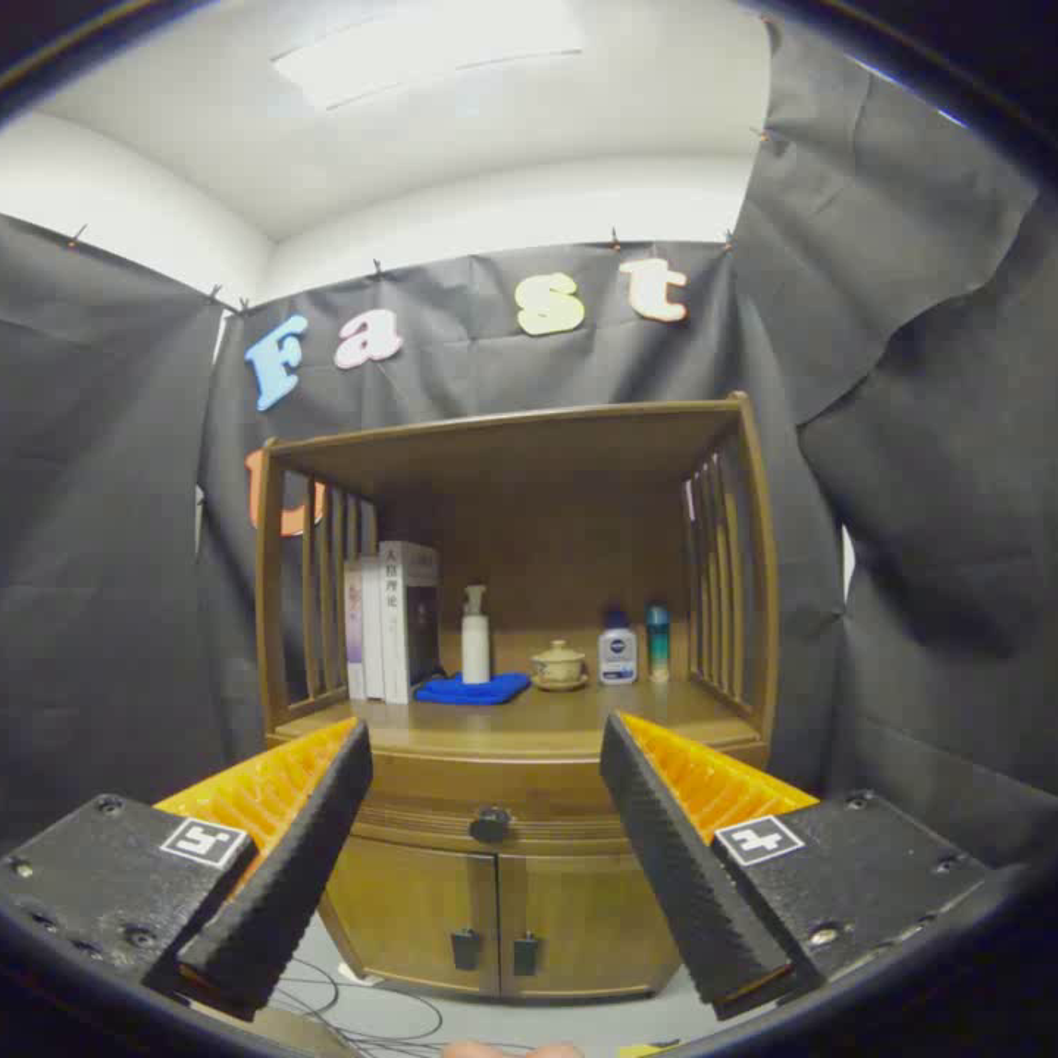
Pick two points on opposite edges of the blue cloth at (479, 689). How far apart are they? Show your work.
Real span: about 15.4 cm
Edges: (419, 689), (525, 689)
Apparent span = 525 - 419 = 106 px
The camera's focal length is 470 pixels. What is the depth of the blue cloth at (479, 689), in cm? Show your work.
Distance from the camera = focal length * real span / apparent span = 470 * 15.4 / 106 = 68.3 cm
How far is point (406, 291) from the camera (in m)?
1.415
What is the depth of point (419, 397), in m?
1.314
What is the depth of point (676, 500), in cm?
73.8
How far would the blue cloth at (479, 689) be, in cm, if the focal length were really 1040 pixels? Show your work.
Distance from the camera = focal length * real span / apparent span = 1040 * 15.4 / 106 = 151.1 cm
